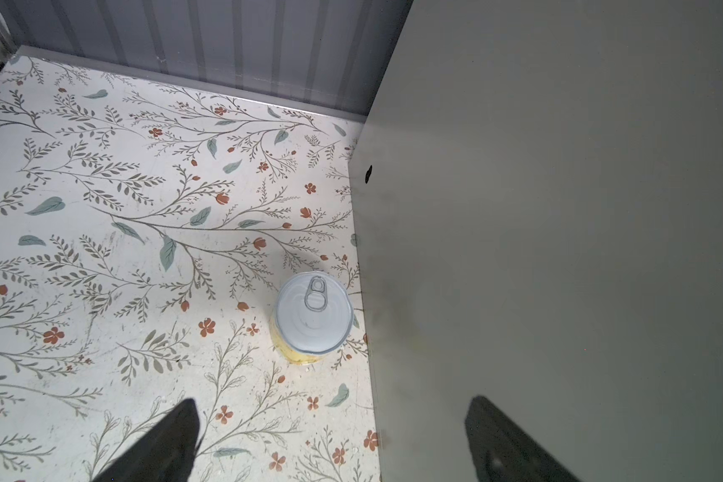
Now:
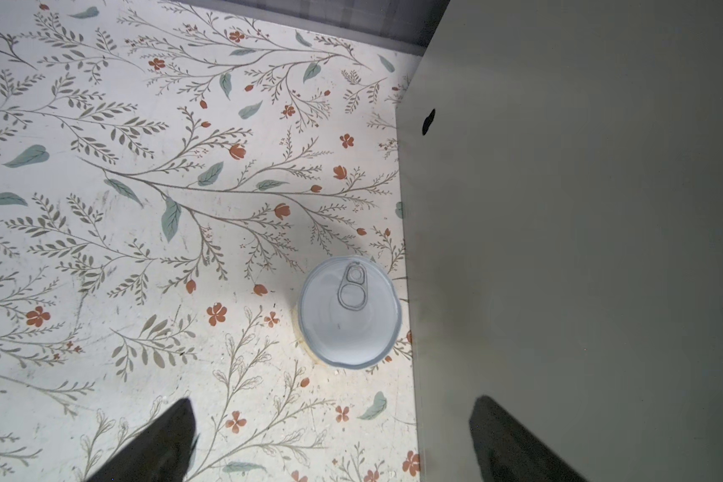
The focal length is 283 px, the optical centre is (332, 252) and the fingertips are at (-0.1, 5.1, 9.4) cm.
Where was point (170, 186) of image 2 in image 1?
[167, 226]
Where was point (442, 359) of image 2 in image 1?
[393, 354]
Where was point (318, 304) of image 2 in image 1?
[290, 310]
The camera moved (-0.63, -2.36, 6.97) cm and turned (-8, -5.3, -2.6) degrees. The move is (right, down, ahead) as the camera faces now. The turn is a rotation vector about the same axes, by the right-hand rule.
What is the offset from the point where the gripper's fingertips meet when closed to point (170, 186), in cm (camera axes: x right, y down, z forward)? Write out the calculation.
Match in image 1: (167, 226)
Lens distortion: small
Without the rotation = (167, 226) rotated by (8, 5.3, 2.6) degrees = (199, 181)
Disparity in x = 199 - 170 = 29 px
Pixels from centre = 199 - 332 = -133 px
Depth = (focal length · move right - pixels from centre · move ahead) / disparity = (283 · (-0.63) - (-133) · 6.97) / 29 = (-178.29 - (-927.01)) / 29 = 748.72 / 29 = 25.8 cm
Right of the camera ≈ -14.9 cm
Down from the camera ≈ -5.6 cm
From the fingertips = (right, down, depth) - fingertips = (-14.9, -5.6, 25.8) - (-0.1, 5.1, 9.4) = (-14.8, -10.7, 16.4) cm
Between the fingers? no
